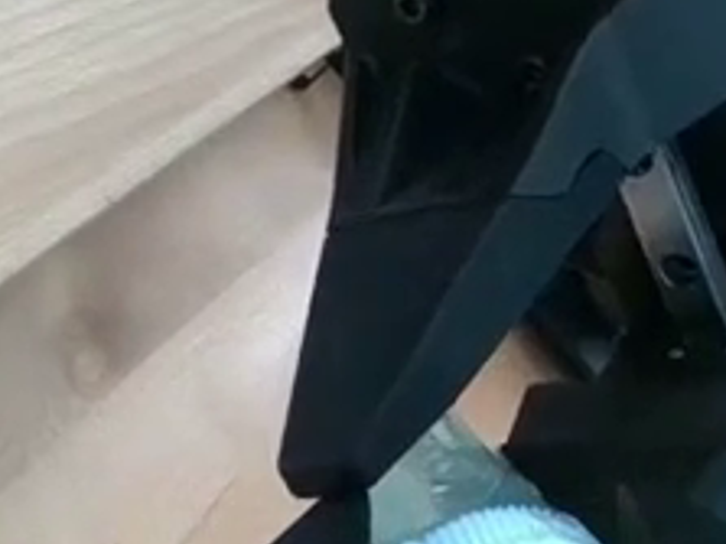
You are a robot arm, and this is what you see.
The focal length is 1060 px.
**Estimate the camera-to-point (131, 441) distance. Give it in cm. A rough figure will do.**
32 centimeters

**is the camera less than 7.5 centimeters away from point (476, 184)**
No

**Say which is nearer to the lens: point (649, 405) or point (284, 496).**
Point (649, 405)

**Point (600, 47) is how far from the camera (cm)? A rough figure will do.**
12 centimeters

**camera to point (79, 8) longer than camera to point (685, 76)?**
Yes

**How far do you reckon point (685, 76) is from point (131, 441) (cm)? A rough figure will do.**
24 centimeters

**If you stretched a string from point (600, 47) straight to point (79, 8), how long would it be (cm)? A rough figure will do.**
25 centimeters

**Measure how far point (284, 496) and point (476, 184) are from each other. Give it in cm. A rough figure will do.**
25 centimeters

